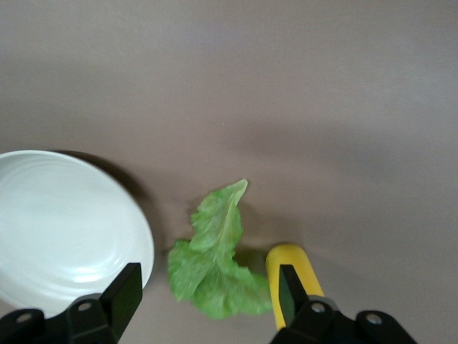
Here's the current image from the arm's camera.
[request] distance gripper fingertips→the green lettuce leaf at <205, 276> in cm?
[reply] 15.5 cm.
